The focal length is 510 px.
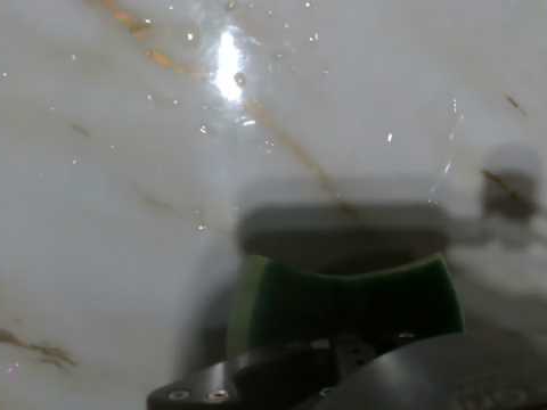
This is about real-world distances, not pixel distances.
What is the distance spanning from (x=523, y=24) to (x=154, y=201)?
0.184m

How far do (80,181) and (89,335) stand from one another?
0.072 m

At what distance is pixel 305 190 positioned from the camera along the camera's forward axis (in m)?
0.237

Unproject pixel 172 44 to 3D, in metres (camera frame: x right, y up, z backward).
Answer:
(-0.044, 0.070, -0.226)

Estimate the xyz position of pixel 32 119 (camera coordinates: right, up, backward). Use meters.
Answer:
(-0.106, 0.038, -0.226)

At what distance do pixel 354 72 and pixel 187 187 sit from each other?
0.091m

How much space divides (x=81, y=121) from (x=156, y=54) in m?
0.044

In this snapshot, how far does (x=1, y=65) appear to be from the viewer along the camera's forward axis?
22.3 centimetres

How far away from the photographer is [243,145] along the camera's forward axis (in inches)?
9.17

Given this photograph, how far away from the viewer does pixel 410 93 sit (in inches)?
9.20

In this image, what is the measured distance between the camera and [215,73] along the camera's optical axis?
22.8 cm

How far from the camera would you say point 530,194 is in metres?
0.243

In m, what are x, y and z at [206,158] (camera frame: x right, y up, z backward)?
(-0.030, 0.021, -0.233)

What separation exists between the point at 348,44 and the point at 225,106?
0.200 ft

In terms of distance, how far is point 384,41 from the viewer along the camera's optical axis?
9.07 inches

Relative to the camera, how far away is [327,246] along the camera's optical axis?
0.791ft

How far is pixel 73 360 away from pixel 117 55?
14.1 centimetres

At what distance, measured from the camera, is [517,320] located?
0.251 m
